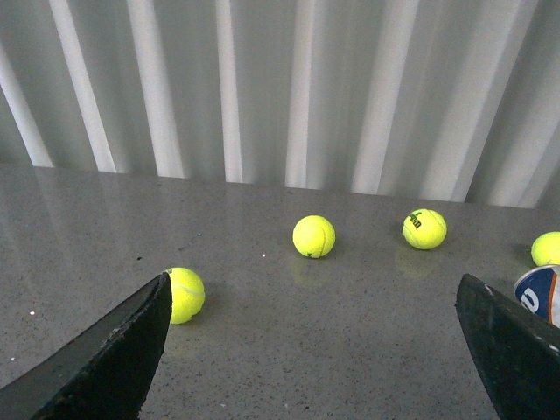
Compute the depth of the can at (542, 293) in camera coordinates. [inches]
About 15.8 in

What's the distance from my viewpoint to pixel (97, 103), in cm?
About 68.2 cm

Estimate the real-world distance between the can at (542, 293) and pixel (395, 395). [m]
About 0.212 m

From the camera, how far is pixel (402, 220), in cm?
About 67.7 cm

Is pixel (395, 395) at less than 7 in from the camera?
No

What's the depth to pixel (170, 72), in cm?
About 65.7 cm

